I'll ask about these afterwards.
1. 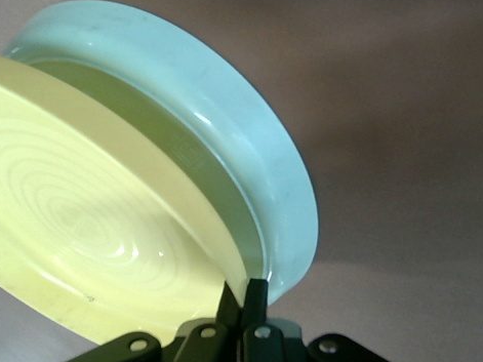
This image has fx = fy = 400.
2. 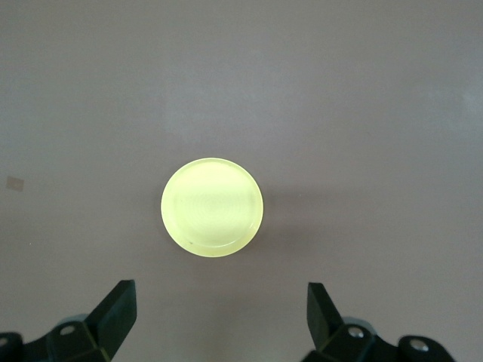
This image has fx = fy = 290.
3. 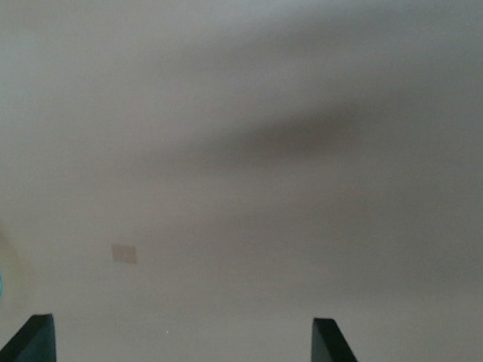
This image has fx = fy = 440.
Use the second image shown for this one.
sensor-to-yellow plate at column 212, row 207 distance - 54.8 centimetres
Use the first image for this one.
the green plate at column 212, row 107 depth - 13.8 centimetres
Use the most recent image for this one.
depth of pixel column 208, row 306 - 50.7 centimetres
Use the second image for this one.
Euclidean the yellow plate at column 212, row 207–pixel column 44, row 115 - 34.4 centimetres
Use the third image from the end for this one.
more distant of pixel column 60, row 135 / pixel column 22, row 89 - pixel column 60, row 135
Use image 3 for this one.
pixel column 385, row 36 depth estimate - 37.1 centimetres
